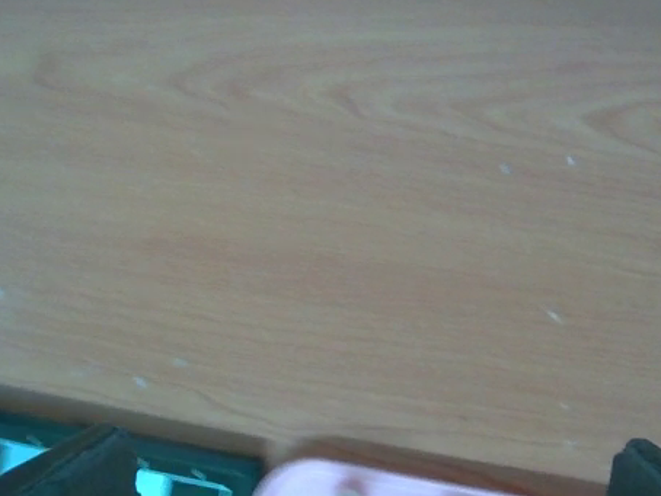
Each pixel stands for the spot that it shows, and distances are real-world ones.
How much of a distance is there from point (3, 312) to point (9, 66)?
0.153 m

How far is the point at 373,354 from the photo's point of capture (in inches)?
12.16

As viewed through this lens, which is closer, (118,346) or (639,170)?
(639,170)

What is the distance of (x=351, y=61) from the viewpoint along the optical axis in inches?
13.06

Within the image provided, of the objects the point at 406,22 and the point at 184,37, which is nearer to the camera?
the point at 406,22

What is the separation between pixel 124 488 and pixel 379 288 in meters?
0.233

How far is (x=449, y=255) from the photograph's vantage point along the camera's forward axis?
0.308 metres

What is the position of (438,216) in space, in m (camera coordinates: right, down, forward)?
(0.060, -0.018, 0.312)

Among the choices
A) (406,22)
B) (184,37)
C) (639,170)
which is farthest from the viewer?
(184,37)

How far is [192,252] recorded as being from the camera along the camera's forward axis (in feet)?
1.096

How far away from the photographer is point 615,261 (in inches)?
11.50

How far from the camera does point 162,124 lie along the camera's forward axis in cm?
34.8

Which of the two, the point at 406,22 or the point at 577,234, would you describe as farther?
the point at 406,22

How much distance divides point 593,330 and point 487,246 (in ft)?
0.233

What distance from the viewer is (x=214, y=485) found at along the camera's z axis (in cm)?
29.8

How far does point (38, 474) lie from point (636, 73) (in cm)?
33.1

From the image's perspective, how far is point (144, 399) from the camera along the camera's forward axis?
0.328m

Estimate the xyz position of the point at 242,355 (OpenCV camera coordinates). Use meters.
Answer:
(-0.049, 0.060, 0.321)

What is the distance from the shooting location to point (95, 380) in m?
0.334

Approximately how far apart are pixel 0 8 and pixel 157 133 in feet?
0.455

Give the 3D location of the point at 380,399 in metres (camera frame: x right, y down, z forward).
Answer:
(0.027, 0.082, 0.305)

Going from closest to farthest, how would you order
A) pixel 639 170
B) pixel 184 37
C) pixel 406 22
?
pixel 639 170 < pixel 406 22 < pixel 184 37

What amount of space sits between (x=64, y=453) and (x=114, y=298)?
0.275m
